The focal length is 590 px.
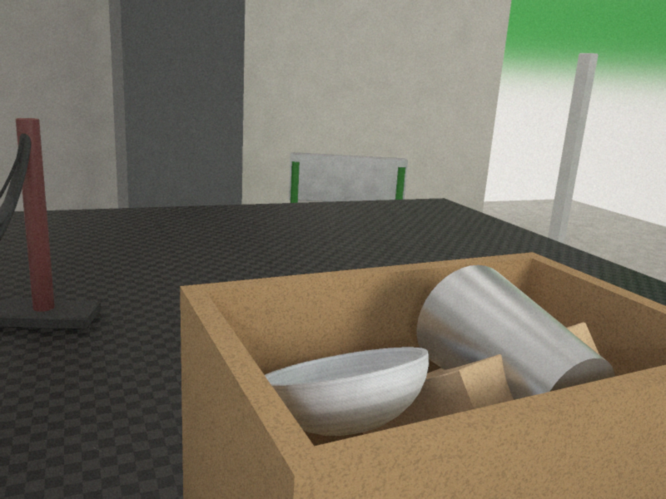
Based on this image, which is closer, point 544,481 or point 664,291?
point 544,481

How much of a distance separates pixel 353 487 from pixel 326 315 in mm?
202

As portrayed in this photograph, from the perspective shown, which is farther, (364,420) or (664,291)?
(664,291)

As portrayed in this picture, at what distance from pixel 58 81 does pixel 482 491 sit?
8.175 ft

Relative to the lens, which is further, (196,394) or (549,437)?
(196,394)

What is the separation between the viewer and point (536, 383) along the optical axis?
32.0 cm

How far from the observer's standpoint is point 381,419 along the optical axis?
316 millimetres

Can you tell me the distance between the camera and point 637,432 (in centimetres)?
29.8

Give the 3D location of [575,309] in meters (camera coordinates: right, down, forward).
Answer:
(0.186, 0.046, 0.455)

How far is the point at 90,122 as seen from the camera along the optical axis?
246.7 cm

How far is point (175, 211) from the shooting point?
1.275 metres

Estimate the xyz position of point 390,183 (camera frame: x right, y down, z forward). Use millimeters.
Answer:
(206, -239, 2136)

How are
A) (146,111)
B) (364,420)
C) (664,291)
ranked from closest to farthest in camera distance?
(364,420)
(664,291)
(146,111)

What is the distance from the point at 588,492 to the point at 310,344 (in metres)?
0.199

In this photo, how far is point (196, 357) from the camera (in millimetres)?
351

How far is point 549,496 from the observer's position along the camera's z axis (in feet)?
0.922

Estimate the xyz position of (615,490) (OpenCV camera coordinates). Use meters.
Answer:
(0.145, 0.124, 0.305)

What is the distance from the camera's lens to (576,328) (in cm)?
37.8

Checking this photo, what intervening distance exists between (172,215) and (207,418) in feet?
3.135

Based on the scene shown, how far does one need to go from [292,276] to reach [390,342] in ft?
0.319

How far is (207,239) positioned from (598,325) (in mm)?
778

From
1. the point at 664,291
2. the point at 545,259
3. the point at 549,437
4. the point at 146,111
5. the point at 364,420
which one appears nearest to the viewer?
the point at 549,437

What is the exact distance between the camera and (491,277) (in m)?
0.389
